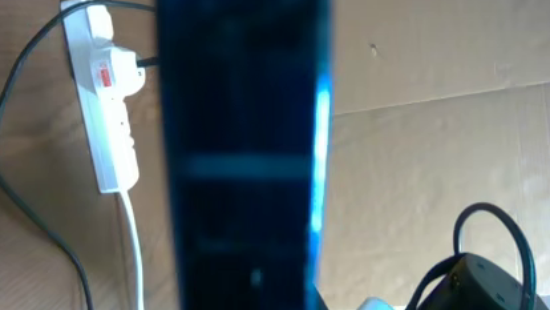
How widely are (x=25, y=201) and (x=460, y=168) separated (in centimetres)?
74.6

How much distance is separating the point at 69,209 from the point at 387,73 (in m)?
0.62

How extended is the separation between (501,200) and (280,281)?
90.0 cm

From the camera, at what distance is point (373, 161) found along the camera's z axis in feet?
2.83

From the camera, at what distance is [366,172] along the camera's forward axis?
34.14 inches

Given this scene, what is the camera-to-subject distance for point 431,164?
2.778 ft

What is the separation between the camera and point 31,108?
1.183ft

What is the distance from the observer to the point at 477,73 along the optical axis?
2.629ft

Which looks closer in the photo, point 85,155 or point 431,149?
point 85,155

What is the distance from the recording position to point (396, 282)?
90.1 cm

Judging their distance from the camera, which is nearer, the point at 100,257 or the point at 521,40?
the point at 100,257

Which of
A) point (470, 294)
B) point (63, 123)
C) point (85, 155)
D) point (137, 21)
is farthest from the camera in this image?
point (137, 21)

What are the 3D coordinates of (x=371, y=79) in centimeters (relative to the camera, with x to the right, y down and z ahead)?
(18.5, -14.6, 83.0)

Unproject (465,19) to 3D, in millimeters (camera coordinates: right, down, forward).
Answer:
(350, -249, 785)

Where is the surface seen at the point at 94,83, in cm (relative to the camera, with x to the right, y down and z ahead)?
(-17.8, -7.1, 41.7)

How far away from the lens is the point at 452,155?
83.8cm

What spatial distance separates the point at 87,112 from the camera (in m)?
0.44

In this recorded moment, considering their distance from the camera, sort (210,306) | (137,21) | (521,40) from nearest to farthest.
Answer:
(210,306) < (137,21) < (521,40)

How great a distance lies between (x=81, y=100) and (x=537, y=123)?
30.60 inches

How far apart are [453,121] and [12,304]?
29.75 inches

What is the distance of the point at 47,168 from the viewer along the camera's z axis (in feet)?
1.22

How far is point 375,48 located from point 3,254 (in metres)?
0.69

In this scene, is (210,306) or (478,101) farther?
(478,101)
